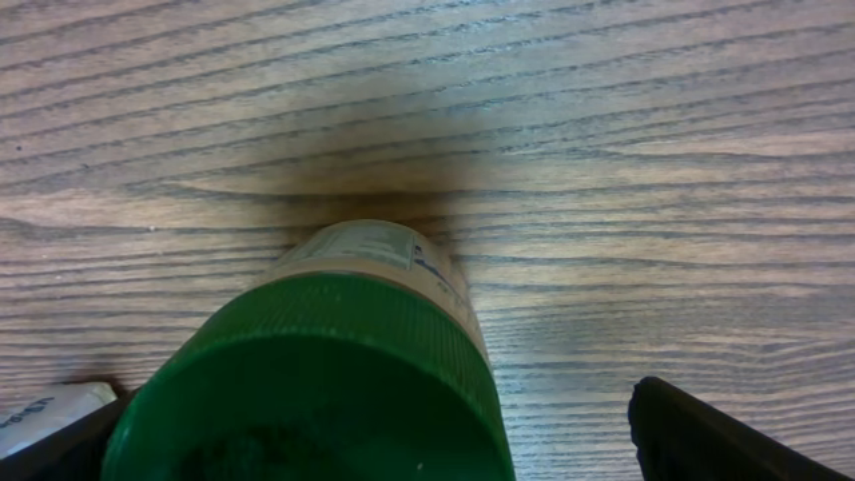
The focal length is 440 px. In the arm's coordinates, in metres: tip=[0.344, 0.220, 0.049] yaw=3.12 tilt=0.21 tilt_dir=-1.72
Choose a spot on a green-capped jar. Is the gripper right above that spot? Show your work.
Green-capped jar: pixel (321, 388)
Spot straight below the gripper: (419, 305)
Error right in the image ≈ -0.015 m
Error up in the image ≈ 0.020 m, ignoring height (the point only appears below the landing spot because of the viewpoint)
Image right, in the arm's axes = (cos(yaw), sin(yaw)) = (cos(3.12), sin(3.12)) = (-1.000, 0.022)
Image up, in the arm's axes = (-sin(yaw), cos(yaw)) = (-0.022, -1.000)
Move = error right × image right + error up × image up = -0.015 × (-1.000, 0.022) + 0.020 × (-0.022, -1.000) = (0.015, -0.020) m
Goal = tip + move = (0.344, 0.220) + (0.015, -0.020) = (0.359, 0.200) m
Length of the move = √(0.015² + (-0.020)²) = 0.025 m
Lined up (within 0.02 m)? 0.025 ≥ 0.02, so no
